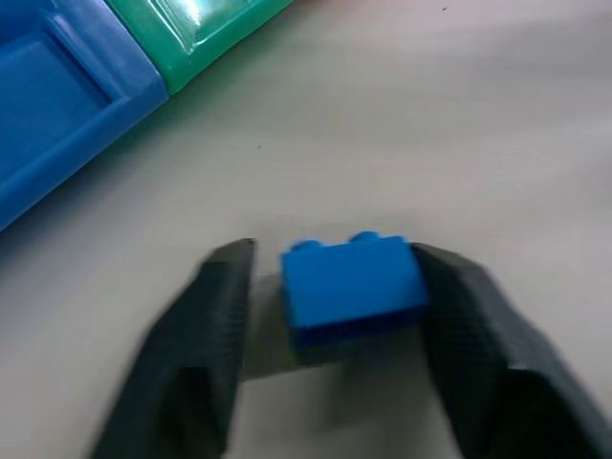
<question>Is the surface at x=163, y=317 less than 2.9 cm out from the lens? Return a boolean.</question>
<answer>False</answer>
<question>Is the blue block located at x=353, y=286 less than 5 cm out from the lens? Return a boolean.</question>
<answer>False</answer>
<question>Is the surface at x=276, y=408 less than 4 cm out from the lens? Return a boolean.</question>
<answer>False</answer>
